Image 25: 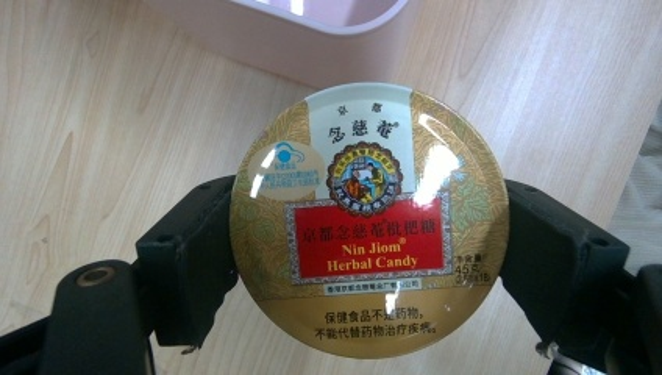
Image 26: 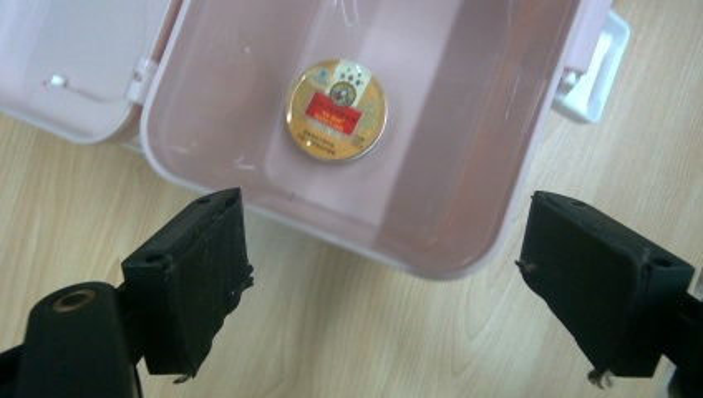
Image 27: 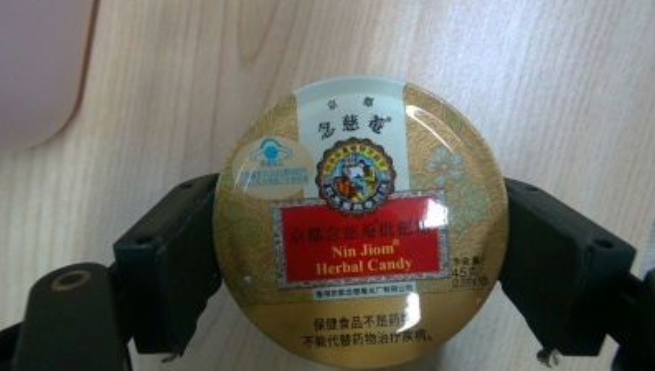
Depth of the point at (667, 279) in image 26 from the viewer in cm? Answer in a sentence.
Along the camera's viewing axis, the point at (667, 279) in image 26 is 6.3 cm out.
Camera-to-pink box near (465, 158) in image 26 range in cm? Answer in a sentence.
Looking through the camera, the pink box near (465, 158) in image 26 is about 25.6 cm away.
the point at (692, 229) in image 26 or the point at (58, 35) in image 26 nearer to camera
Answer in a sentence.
Of the two, the point at (692, 229) in image 26 and the point at (58, 35) in image 26, the one nearest the camera is the point at (58, 35) in image 26.
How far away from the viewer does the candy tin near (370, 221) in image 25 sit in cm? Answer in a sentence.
The range from the camera to the candy tin near (370, 221) in image 25 is 8.2 cm.
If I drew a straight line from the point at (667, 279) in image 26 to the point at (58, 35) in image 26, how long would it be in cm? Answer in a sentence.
The straight-line distance between the point at (667, 279) in image 26 and the point at (58, 35) in image 26 is 27.1 cm.
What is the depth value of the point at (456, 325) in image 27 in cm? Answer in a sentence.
The point at (456, 325) in image 27 is at a depth of 8.3 cm.
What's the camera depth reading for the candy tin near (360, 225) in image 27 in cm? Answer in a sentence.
From the lens, the candy tin near (360, 225) in image 27 is about 8.1 cm away.
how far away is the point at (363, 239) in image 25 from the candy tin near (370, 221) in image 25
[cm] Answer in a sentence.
The point at (363, 239) in image 25 lies at a distance from the candy tin near (370, 221) in image 25 of about 0.5 cm.
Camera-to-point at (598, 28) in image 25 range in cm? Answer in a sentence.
The distance between the camera and the point at (598, 28) in image 25 comes out to 22.3 cm.
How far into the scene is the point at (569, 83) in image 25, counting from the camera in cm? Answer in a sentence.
The camera is separated from the point at (569, 83) in image 25 by 22.6 cm.
